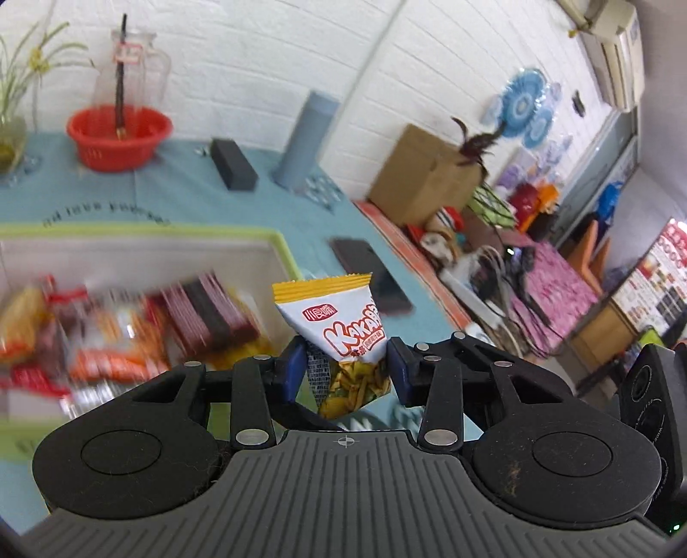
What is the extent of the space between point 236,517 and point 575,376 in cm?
284.0

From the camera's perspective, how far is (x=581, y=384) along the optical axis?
1932 millimetres

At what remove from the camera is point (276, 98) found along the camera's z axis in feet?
1.942

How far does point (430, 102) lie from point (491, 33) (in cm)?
30.9

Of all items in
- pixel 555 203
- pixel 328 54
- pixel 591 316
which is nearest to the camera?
pixel 328 54

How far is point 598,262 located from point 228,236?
11.611 feet

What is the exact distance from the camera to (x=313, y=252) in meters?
0.465

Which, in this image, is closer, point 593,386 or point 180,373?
point 180,373

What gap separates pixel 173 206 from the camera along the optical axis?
394 mm

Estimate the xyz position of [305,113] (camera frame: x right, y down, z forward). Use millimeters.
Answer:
(-79, -268, 506)

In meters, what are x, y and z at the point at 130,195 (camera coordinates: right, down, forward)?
(-0.308, -0.102, 0.364)

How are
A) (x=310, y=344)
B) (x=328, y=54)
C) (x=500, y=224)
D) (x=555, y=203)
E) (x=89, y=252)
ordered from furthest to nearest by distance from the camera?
(x=555, y=203)
(x=500, y=224)
(x=328, y=54)
(x=89, y=252)
(x=310, y=344)

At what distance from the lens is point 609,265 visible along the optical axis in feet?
8.447

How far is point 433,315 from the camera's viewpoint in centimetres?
48.8

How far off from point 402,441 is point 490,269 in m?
0.788

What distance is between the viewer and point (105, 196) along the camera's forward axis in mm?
338

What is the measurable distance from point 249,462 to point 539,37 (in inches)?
50.18

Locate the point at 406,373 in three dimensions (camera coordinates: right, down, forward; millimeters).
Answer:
(19, 36, 106)

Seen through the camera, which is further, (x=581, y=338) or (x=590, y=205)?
(x=590, y=205)

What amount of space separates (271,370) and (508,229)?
1.135 meters

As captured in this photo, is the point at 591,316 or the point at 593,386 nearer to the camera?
the point at 593,386

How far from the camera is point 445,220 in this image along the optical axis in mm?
890

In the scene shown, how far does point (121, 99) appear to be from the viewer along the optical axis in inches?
14.16
